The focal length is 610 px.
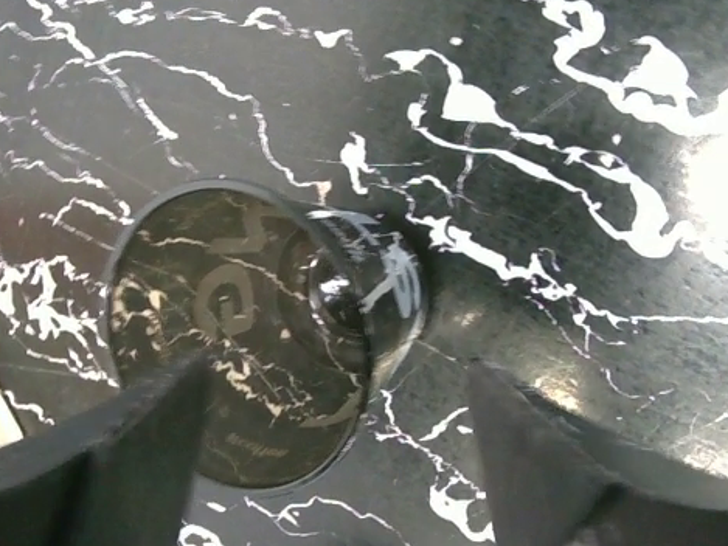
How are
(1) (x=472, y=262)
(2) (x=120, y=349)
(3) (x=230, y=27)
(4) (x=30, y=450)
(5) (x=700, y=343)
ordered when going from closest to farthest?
(4) (x=30, y=450), (2) (x=120, y=349), (5) (x=700, y=343), (1) (x=472, y=262), (3) (x=230, y=27)

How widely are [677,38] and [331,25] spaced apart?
12.2 centimetres

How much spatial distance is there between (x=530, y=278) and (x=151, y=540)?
0.16 m

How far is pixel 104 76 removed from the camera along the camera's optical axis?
28.6cm

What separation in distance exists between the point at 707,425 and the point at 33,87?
1.104ft

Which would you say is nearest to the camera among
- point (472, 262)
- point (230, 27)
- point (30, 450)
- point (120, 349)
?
point (30, 450)

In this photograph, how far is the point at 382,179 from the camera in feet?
0.78

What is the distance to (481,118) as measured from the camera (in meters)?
0.22

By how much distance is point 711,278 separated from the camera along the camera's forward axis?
199 mm

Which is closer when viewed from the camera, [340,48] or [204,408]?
[204,408]

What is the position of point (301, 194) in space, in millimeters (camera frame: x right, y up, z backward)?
(-26, 33, -254)

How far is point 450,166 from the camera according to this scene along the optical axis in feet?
0.75

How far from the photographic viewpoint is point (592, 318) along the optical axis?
0.21 meters

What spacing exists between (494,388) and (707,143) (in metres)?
0.13

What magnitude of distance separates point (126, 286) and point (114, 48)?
157mm

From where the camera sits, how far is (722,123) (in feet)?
0.63

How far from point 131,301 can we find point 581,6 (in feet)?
0.57

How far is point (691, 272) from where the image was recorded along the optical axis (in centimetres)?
20.1

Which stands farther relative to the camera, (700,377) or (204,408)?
(700,377)

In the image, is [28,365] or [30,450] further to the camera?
[28,365]

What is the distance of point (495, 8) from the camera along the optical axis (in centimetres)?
21.4

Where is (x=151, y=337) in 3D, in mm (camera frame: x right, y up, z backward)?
(-68, -21, -190)

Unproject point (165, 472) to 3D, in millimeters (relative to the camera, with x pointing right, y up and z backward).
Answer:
(-37, -37, -110)
